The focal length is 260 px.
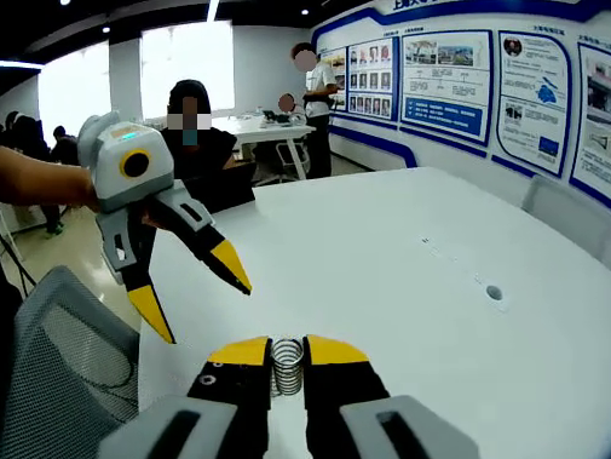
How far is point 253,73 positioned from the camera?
3.983 meters

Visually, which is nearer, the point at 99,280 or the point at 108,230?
the point at 108,230

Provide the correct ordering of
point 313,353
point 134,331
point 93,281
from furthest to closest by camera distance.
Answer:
point 93,281
point 134,331
point 313,353

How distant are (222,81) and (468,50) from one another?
3949mm

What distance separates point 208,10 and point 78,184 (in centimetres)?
425.3

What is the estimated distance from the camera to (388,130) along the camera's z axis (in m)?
2.925

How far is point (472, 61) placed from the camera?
1527 millimetres

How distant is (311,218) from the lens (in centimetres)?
65.1

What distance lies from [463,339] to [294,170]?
260.2 centimetres

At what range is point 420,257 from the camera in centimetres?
49.9

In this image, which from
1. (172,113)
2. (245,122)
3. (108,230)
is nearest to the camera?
(108,230)

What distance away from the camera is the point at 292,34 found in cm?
384.7

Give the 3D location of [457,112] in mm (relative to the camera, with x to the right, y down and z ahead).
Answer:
(1460, -1076, 1914)

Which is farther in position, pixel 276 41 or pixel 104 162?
pixel 276 41

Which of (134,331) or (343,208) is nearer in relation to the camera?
(134,331)

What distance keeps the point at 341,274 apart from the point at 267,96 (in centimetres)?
466.2

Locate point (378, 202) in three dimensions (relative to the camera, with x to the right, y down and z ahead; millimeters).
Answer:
(218, -78, 741)

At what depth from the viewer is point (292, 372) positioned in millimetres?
109

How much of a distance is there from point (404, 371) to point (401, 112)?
2.983 m

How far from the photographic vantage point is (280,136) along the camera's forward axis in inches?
84.40

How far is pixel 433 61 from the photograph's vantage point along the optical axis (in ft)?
6.304

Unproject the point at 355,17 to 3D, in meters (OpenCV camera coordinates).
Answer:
(0.779, -3.016, 2.688)

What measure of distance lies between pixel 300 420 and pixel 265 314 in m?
0.178
